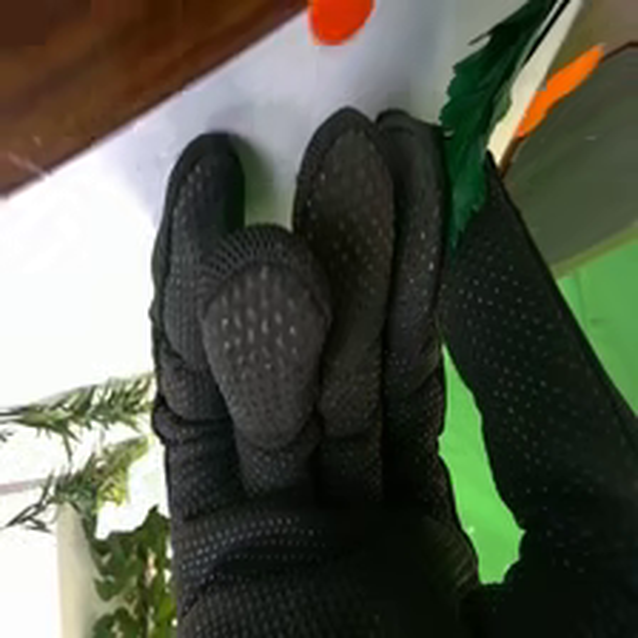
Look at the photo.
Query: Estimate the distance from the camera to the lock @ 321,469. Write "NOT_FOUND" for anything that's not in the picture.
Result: NOT_FOUND
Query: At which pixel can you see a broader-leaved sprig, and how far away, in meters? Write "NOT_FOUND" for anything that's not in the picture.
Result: 132,571, 2.57 metres
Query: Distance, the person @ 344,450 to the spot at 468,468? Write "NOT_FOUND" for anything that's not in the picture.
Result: NOT_FOUND
